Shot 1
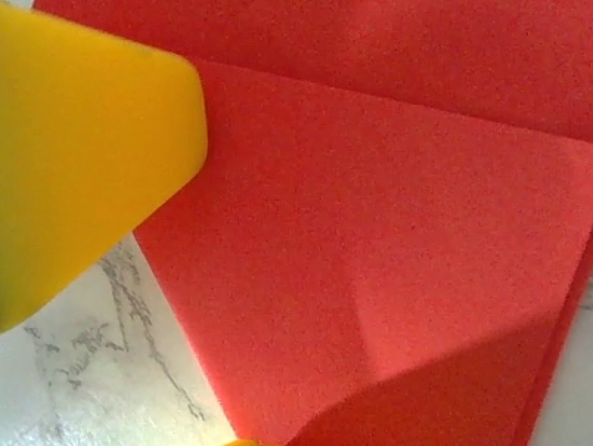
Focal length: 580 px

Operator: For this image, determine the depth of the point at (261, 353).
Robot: 9.0 centimetres.
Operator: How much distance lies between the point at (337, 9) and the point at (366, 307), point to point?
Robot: Around 4.1 centimetres.
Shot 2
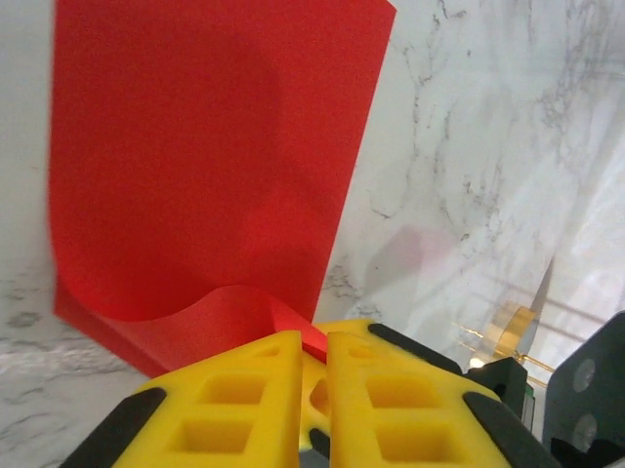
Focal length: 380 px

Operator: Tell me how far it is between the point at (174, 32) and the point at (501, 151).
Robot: My estimate is 25.0 centimetres.
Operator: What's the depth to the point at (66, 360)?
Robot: About 9.4 centimetres from the camera.
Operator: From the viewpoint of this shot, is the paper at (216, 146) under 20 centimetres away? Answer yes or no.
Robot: yes
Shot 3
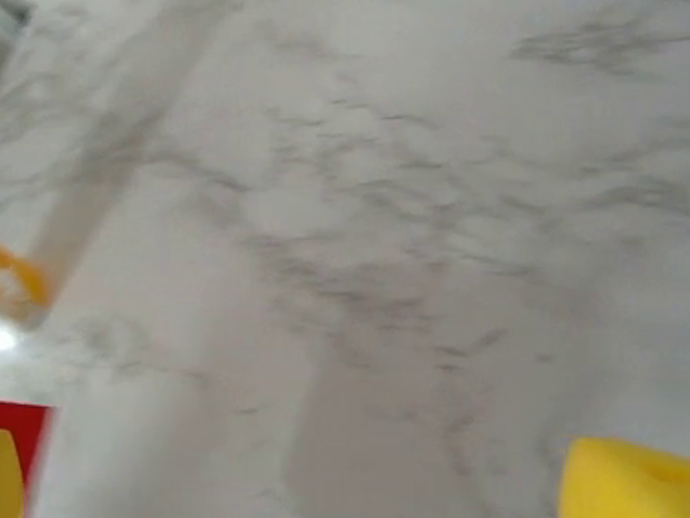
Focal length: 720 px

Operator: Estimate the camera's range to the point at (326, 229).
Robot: 36.9 centimetres from the camera.
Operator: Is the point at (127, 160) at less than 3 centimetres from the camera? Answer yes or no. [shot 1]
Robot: no
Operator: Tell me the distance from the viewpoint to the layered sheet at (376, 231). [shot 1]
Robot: Somewhere near 7.9 centimetres.
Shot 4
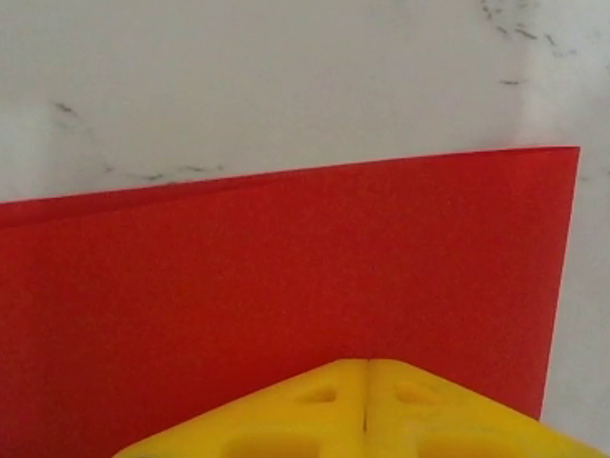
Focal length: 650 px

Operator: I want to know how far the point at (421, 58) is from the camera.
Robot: It's roughly 8.2 centimetres from the lens.
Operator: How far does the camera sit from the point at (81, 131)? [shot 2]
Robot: It's 8.0 centimetres away.
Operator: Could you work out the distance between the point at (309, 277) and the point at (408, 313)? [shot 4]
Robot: I'd say 1.9 centimetres.
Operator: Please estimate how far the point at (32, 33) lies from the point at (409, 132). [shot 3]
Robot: Approximately 50.1 centimetres.
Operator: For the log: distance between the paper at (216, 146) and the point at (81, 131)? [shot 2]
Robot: ~3.4 centimetres
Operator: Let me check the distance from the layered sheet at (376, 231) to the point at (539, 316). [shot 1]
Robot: Approximately 2.2 centimetres.
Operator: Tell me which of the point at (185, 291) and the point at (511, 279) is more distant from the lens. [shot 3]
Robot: The farther one is the point at (185, 291).
